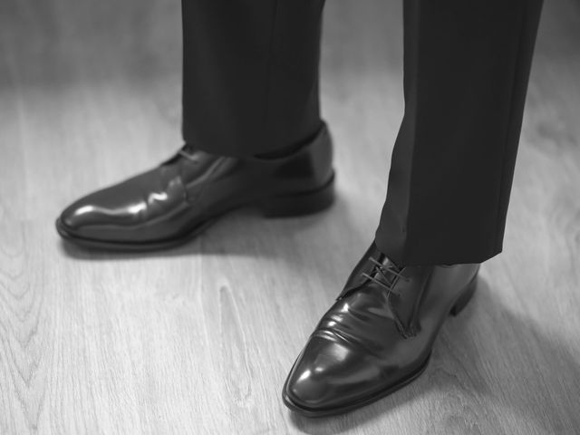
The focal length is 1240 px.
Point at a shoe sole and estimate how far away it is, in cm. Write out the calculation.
Position in the image: (262, 206)
Edge pixels: (63, 238), (333, 198)
Span in pixels = √((333 − 63)² + (238 − 198)²) = 273 px
Physical span ≈ 27.9 cm
Depth = focal length × physical span / span in pixels = 1240 × 27.9 / 273 = 126.7 cm
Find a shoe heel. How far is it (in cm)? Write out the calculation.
Position in the image: (299, 202)
Edge pixels: (261, 211), (333, 194)
Span in pixels = √((333 − 261)² + (211 − 194)²) = 74 px
Physical span ≈ 7.7 cm
Depth = focal length × physical span / span in pixels = 1240 × 7.7 / 74 = 129.0 cm
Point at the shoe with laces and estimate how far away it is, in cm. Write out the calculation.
Position in the image: (200, 195)
Edge pixels: (56, 227), (331, 165)
Span in pixels = √((331 − 56)² + (227 − 165)²) = 282 px
Physical span ≈ 27.9 cm
Depth = focal length × physical span / span in pixels = 1240 × 27.9 / 282 = 122.7 cm
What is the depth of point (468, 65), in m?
0.973
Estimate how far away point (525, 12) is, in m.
0.952
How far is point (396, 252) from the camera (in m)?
1.066
